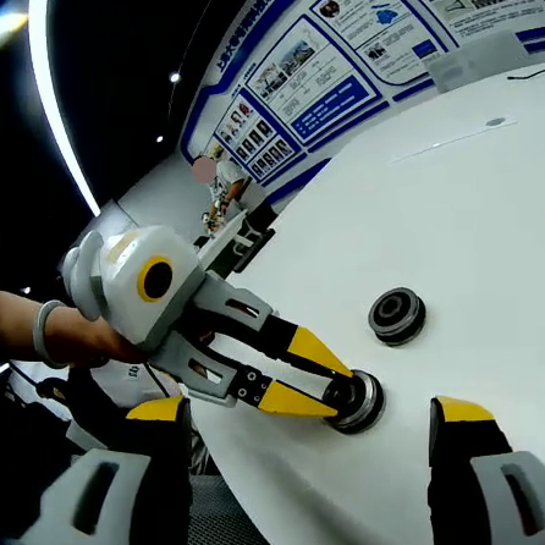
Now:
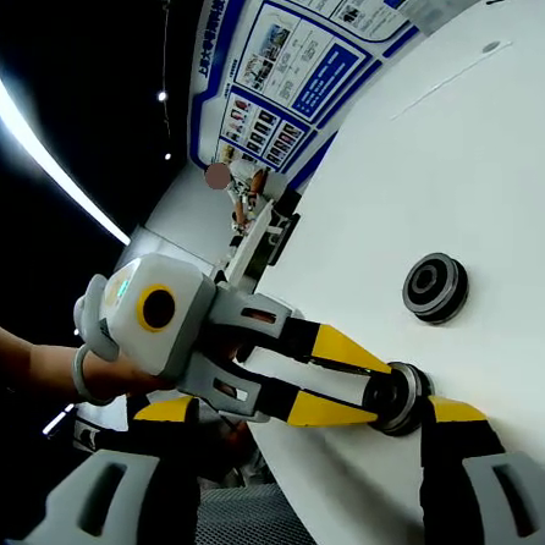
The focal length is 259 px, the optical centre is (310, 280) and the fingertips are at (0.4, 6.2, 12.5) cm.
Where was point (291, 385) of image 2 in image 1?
[264, 375]
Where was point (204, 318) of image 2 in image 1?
[189, 300]
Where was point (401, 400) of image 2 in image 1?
[358, 402]
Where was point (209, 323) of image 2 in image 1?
[192, 305]
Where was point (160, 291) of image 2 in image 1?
[164, 264]
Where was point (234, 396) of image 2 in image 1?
[207, 378]
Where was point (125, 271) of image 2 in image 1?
[131, 235]
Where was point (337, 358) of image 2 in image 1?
[309, 357]
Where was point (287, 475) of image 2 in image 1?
[231, 465]
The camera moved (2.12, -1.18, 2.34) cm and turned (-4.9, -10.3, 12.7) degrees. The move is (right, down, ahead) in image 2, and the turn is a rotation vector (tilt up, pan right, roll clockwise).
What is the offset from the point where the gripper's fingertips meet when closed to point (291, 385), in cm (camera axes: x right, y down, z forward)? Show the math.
Match in image 1: (264, 375)
Lens distortion: small
Corrected for the turn = (264, 375) rotated by (4.9, 10.3, -12.7) degrees = (330, 352)
Parallax in x = 330 - 291 = 39 px
Pixels from centre = 330 - 310 = 20 px
Depth = (focal length · move right - pixels from centre · move ahead) / parallax = (259 · 2.12 - 20 · 2.34) / 39 = (549.08 - 46.8) / 39 = 502.28 / 39 = 12.9 cm
Right of the camera ≈ -1.0 cm
Down from the camera ≈ 5.6 cm
From the fingertips = (right, down, depth) - fingertips = (-1.0, 5.6, 12.9) - (0.4, 6.2, 12.5) = (-1.4, -0.6, 0.4) cm
Would closing now pinch that exact spot? yes
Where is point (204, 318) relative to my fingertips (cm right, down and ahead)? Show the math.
Match in image 1: (189, 300)
Lens distortion: small
Corrected for the turn = (189, 300) rotated by (4.9, 10.3, -12.7) degrees = (246, 297)
Parallax in x = 246 - 204 = 42 px
Pixels from centre = 246 - 310 = -64 px
Depth = (focal length · move right - pixels from centre · move ahead) / parallax = (259 · 2.12 - (-64) · 2.34) / 42 = (549.08 - (-149.76)) / 42 = 698.84 / 42 = 16.6 cm
Right of the camera ≈ -7.2 cm
Down from the camera ≈ 2.6 cm
From the fingertips = (right, down, depth) - fingertips = (-7.2, 2.6, 16.6) - (0.4, 6.2, 12.5) = (-7.6, -3.6, 4.1) cm
Would closing now pinch that exact spot? no
